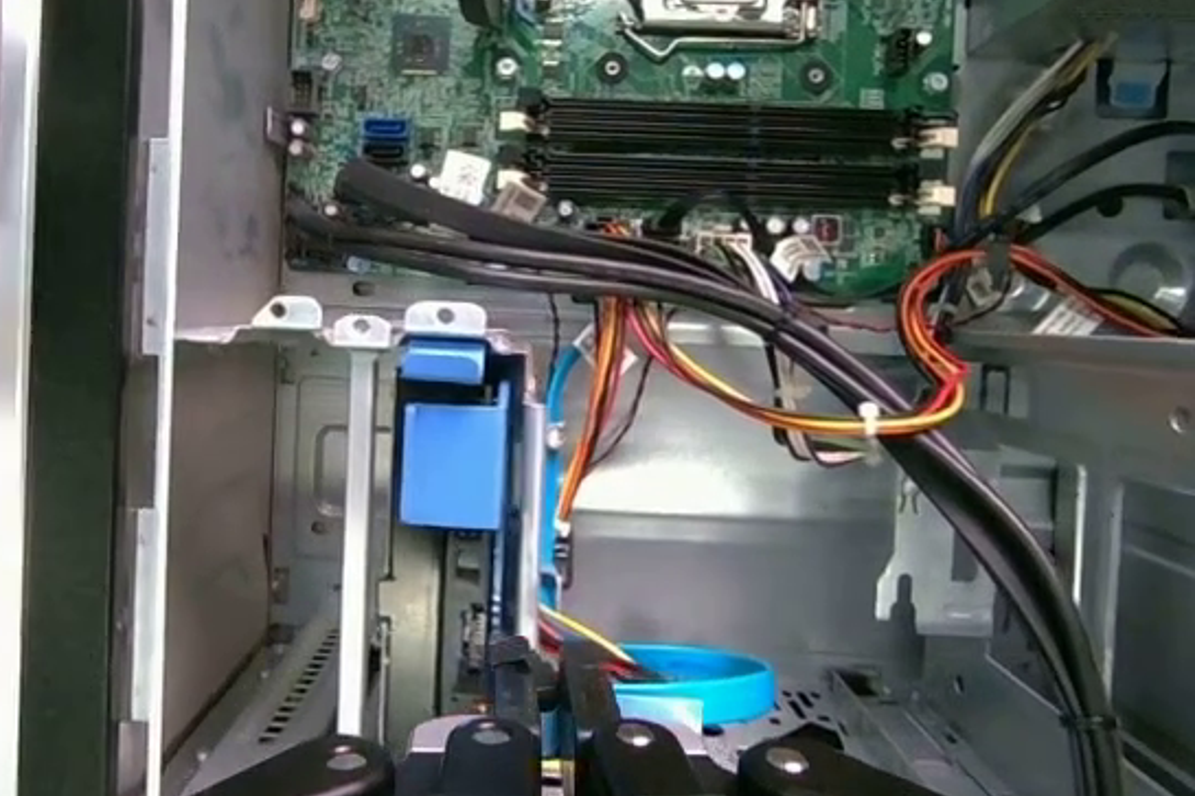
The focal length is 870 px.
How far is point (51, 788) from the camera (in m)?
0.17
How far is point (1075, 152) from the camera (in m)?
0.32
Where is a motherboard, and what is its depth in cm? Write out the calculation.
Position in the image: (652, 12)
Opposite edges: (293, 24), (953, 46)
Span in pixels = √((953 - 293)² + (46 - 24)²) = 660 px
True span ≈ 24.4 cm
Depth = focal length × true span / span in pixels = 870 × 24.4 / 660 = 32.2 cm
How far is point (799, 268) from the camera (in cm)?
31.1
